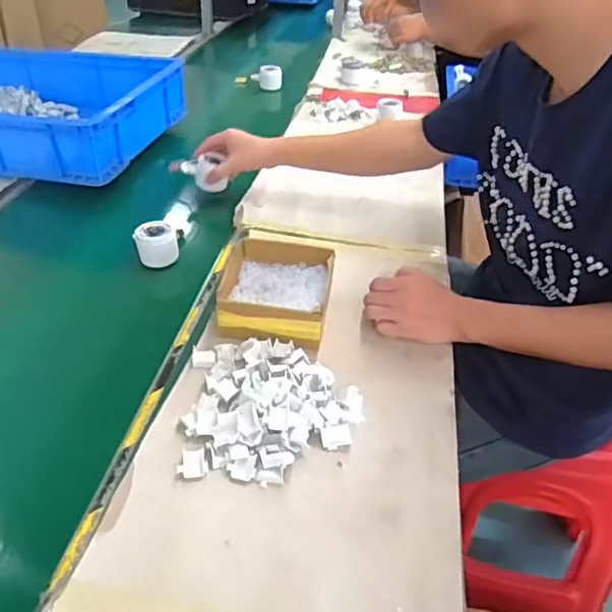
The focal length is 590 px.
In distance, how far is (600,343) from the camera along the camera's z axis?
2.277 feet

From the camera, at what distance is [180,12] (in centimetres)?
238.7

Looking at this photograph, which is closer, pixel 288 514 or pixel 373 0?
pixel 288 514

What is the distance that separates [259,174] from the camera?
1.155 meters

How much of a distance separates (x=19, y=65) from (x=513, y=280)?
122.4 cm

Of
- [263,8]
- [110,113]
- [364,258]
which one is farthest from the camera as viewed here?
[263,8]

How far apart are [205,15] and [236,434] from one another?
74.93 inches

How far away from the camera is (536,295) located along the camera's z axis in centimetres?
82.0

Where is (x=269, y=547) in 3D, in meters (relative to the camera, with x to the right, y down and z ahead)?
(-0.032, 0.216, 0.531)

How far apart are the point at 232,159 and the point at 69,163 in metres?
0.284

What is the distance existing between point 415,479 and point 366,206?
0.582m

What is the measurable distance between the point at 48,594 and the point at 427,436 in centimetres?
39.0

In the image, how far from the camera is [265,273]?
860 millimetres

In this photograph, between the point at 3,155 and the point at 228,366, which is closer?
the point at 228,366

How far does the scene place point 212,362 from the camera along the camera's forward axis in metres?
0.715

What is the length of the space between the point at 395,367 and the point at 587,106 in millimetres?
372

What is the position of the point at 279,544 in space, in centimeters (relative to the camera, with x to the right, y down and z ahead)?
(-2.4, 21.4, 53.3)

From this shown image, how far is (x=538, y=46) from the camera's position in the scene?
0.672 meters

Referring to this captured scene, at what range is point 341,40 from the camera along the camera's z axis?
208.4 centimetres

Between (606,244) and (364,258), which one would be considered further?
(364,258)

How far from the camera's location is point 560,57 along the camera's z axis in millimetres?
662

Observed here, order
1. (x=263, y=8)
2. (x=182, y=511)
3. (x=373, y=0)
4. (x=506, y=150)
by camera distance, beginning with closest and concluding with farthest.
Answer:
(x=182, y=511)
(x=506, y=150)
(x=373, y=0)
(x=263, y=8)

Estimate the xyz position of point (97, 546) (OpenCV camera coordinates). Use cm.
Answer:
(-18.5, 21.3, 52.6)
